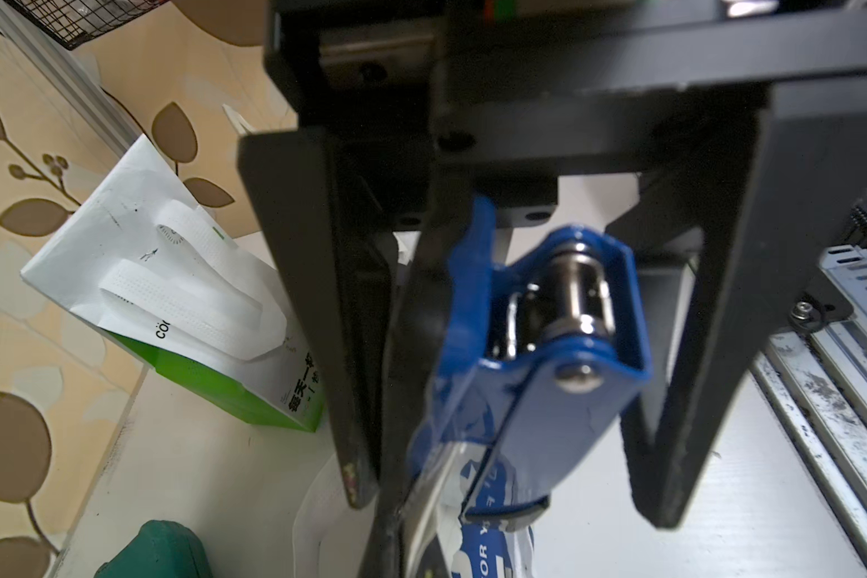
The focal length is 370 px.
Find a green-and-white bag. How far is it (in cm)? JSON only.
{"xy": [140, 265], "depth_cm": 26.6}
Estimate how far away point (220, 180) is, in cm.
68.5
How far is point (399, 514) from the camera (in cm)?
7.9
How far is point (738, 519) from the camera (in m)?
0.260
